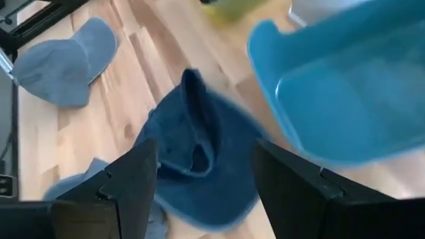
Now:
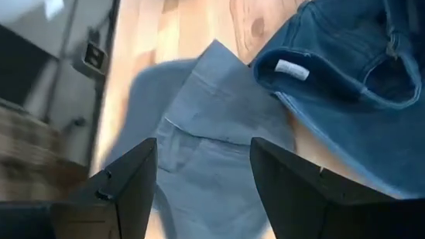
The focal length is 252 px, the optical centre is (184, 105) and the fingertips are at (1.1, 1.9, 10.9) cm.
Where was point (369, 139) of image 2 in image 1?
[195, 199]
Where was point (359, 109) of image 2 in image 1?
[188, 181]
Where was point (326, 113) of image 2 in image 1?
[171, 190]
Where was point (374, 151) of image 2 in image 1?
[198, 206]
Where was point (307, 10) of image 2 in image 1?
[153, 117]
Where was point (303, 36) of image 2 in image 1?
[154, 136]
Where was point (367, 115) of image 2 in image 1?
[193, 183]
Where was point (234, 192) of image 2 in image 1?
out of view
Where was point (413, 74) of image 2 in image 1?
[207, 152]
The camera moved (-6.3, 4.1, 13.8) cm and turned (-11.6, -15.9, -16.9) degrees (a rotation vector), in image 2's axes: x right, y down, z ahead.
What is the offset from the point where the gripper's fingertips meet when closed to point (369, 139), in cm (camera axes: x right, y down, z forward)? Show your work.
Same point in image 1: (195, 199)
Lens distortion: small
Without the rotation = (195, 199) rotated by (11.6, 15.9, 16.9) degrees = (244, 156)
Shift in x = 244 - 369 = -125 px
Pixels from centre = 244 - 184 = 60 px
Depth = (focal length · move right - pixels from centre · move ahead) / shift = (252 · (-6.3) - 60 · 13.8) / (-125) = (-1587.6 - 828) / (-125) = -2415.6 / (-125) = 19.3 cm
Right of the camera ≈ 14.4 cm
Down from the camera ≈ 2.7 cm
From the fingertips = (right, down, depth) - fingertips = (14.4, 2.7, 19.3) - (1.1, 1.9, 10.9) = (13.3, 0.8, 8.4) cm
Would closing now pinch that exact spot? no
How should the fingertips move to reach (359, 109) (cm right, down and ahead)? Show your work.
Same point in image 1: (188, 181)
Lens distortion: small
Without the rotation = (188, 181) rotated by (11.6, 15.9, 16.9) degrees = (243, 138)
Shift in x = 243 - 359 = -116 px
Pixels from centre = 243 - 184 = 59 px
Depth = (focal length · move right - pixels from centre · move ahead) / shift = (252 · (-6.3) - 59 · 13.8) / (-116) = (-1587.6 - 814.2) / (-116) = -2401.8 / (-116) = 20.7 cm
Right of the camera ≈ 14.6 cm
Down from the camera ≈ 0.3 cm
From the fingertips = (right, down, depth) - fingertips = (14.6, 0.3, 20.7) - (1.1, 1.9, 10.9) = (13.5, -1.6, 9.8) cm
Would closing now pinch that exact spot? no
